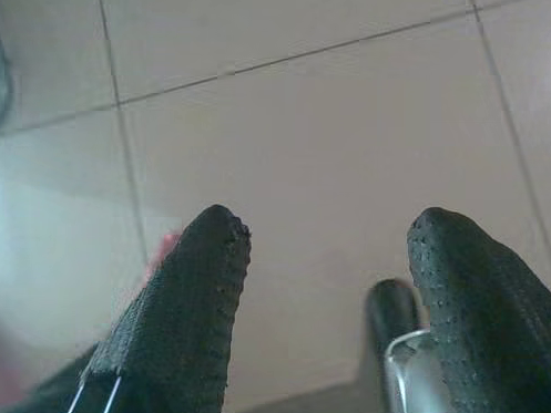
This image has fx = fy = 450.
Need the camera-distance difference: point 151,125 minus point 196,332. (Unit: centimetres) Leave out the unit. Answer: 65.1
Need the camera-distance difference: point 156,251 minus point 131,323. (Unit: centimetres) Leave out the unit. Answer: 63.3
Need the camera-distance difference: point 367,66 minus point 192,344. (Unit: centimetres) Leave out the unit. Answer: 61.1
What's the depth of point 540,223 in this frame, in centimetres? Leave out the unit. Answer: 61.6
So how far is point 196,332 from point 192,344, in centimetres? Leave out the unit. Answer: 0.2
